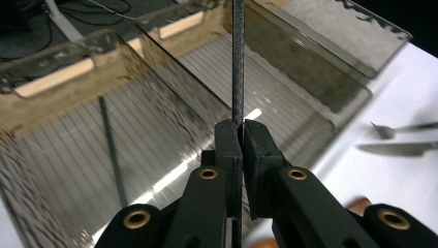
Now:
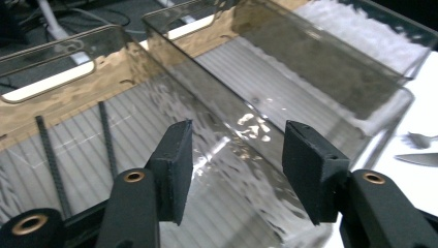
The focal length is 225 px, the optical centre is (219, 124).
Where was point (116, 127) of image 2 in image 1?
[114, 118]
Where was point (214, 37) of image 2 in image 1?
[204, 34]
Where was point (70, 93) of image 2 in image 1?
[74, 88]
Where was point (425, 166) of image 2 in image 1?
[385, 155]
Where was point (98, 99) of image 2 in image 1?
[98, 93]
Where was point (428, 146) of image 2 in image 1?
[391, 137]
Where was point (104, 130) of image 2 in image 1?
[104, 121]
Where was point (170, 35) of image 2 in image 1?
[163, 33]
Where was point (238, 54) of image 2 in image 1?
[225, 50]
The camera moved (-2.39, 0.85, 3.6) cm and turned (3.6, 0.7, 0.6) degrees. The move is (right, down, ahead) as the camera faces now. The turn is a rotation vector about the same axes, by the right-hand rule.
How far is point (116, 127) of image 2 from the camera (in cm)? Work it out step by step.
Match in image 1: (114, 118)
Lens distortion: small
Corrected for the turn = (114, 118) rotated by (-3.6, -0.7, -0.6) degrees = (111, 133)
Disparity in y = 133 - 127 = 6 px, too small to triangulate
Estimated depth ≈ 24.1 cm
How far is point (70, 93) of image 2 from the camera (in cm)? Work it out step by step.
Match in image 1: (74, 88)
Lens distortion: small
Corrected for the turn = (74, 88) rotated by (-3.6, -0.7, -0.6) degrees = (71, 104)
Disparity in y = 104 - 93 = 11 px
Pixels from centre = 104 - 124 = -20 px
Depth = (focal length × move down - pixels from centre × move ahead) / disparity = (225 × 0.85 - (-20) × 3.6) / 11 = (191.25 - (-72)) / 11 = 263.25 / 11 = 23.9 cm
